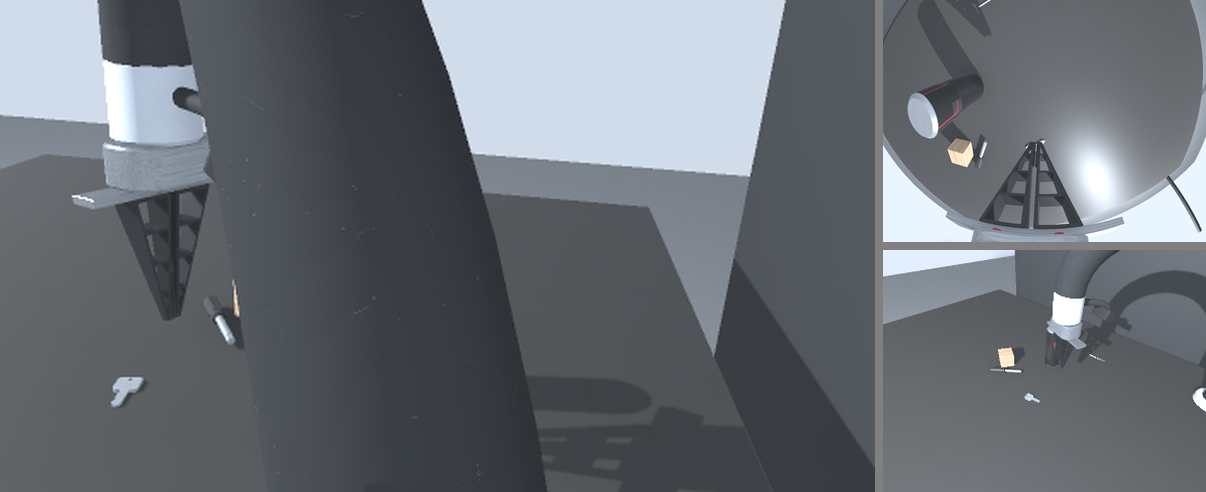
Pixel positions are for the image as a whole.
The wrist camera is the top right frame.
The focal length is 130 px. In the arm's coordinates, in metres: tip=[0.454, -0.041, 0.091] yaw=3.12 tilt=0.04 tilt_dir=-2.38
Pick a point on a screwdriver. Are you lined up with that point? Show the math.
Screwdriver: at (980, 156)
Spot straight below the gripper: (1037, 111)
Error right in the picture ≈ -0.139 m
Error up in the picture ≈ -0.104 m
Picture right, in the arm's axes = (cos(yaw), sin(yaw)) = (cos(3.12), sin(3.12)) = (-1.000, 0.022)
Picture up, in the arm's axes = (-sin(yaw), cos(yaw)) = (-0.022, -1.000)
Move = error right × picture right + error up × picture up = -0.139 × (-1.000, 0.022) + (-0.104) × (-0.022, -1.000) = (0.141, 0.101) m
Goal = tip + move = (0.454, -0.041) + (0.141, 0.101) = (0.595, 0.060) m
Distance to move = √(0.141² + 0.101²) = 0.173 m
Lined up (within 0.02 m)? 0.173 ≥ 0.02, so no
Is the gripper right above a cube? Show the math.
Cube: at (960, 152)
Spot straight below the gripper: (1037, 111)
Error right in the picture ≈ -0.165 m
Error up in the picture ≈ -0.068 m
Picture right, in the arm's axes = (cos(yaw), sin(yaw)) = (cos(3.12), sin(3.12)) = (-1.000, 0.022)
Picture up, in the arm's axes = (-sin(yaw), cos(yaw)) = (-0.022, -1.000)
Move = error right × picture right + error up × picture up = -0.165 × (-1.000, 0.022) + (-0.068) × (-0.022, -1.000) = (0.166, 0.064) m
Goal = tip + move = (0.454, -0.041) + (0.166, 0.064) = (0.620, 0.023) m
Distance to move = √(0.166² + 0.064²) = 0.178 m
Lined up (within 0.02 m)? 0.178 ≥ 0.02, so no
